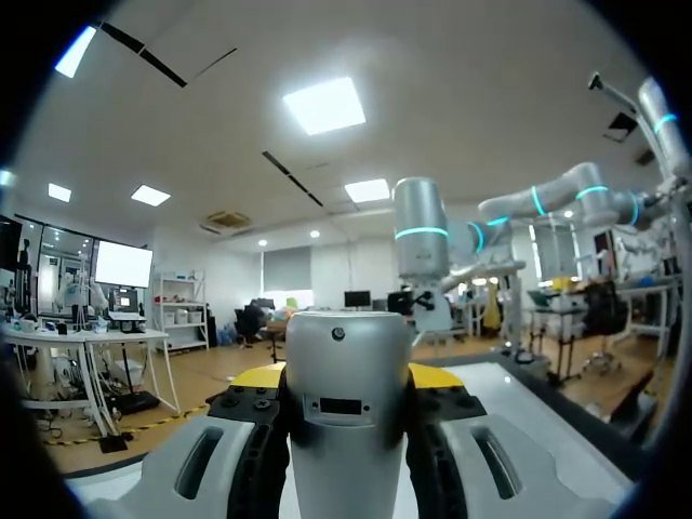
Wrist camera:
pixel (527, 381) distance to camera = 0.4 metres
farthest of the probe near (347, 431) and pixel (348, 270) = Pixel (348, 270)
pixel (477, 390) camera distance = 0.4 metres
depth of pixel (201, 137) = 1.7 metres
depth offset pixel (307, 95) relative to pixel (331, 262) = -3.9 metres
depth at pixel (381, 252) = 5.2 metres
